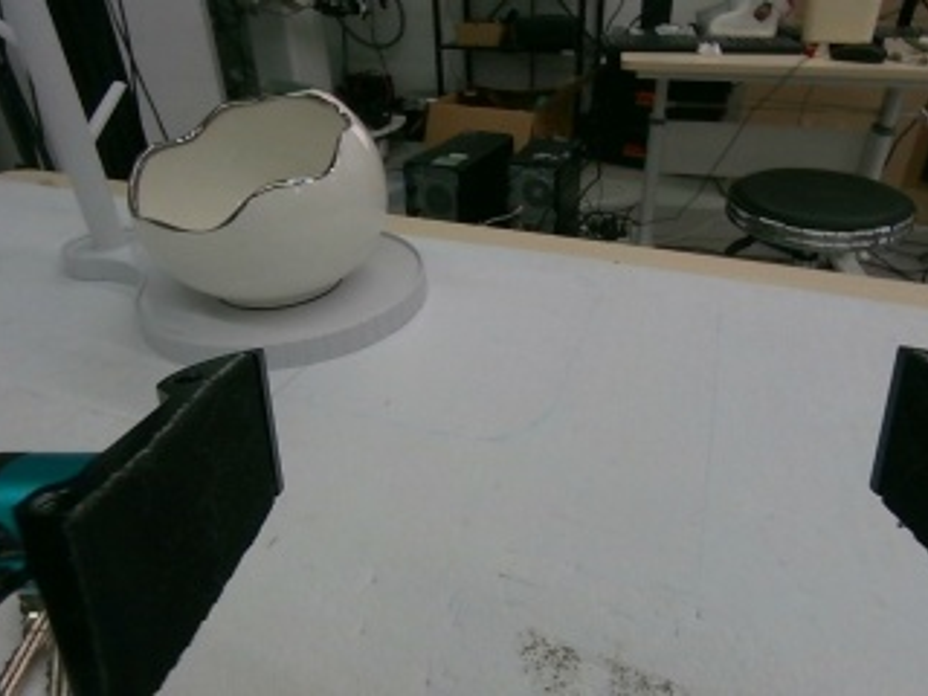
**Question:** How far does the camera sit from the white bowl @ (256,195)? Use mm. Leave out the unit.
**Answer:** 290

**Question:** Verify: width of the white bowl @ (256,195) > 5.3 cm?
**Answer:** yes

